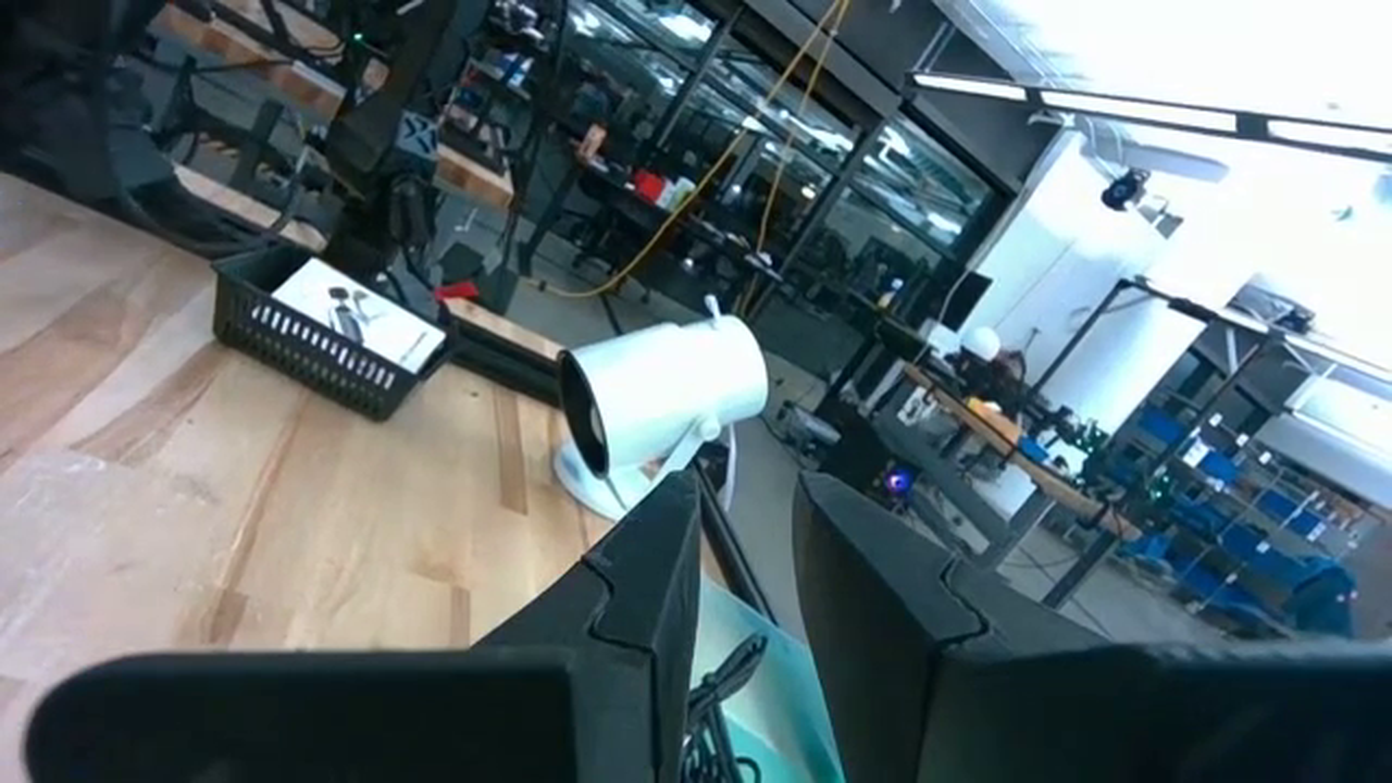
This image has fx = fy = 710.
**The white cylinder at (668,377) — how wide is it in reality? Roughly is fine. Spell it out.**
Nine centimetres

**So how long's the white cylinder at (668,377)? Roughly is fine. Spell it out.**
Seventeen centimetres

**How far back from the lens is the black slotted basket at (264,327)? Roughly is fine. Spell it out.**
Forty-seven centimetres

